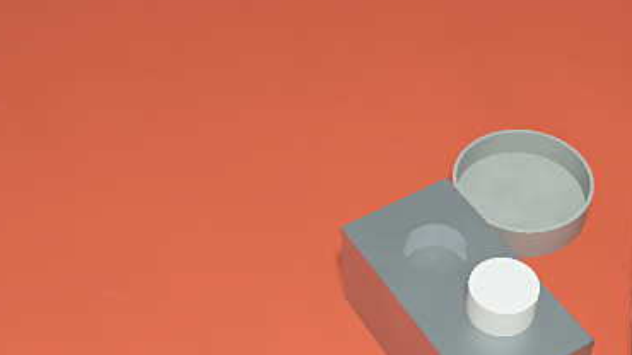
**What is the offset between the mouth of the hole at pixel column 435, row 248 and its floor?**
0.016m.

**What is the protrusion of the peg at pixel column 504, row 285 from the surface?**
0.016m.

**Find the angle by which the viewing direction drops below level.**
47 deg.

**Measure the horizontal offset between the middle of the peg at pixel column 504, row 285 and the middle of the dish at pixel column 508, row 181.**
0.111m.

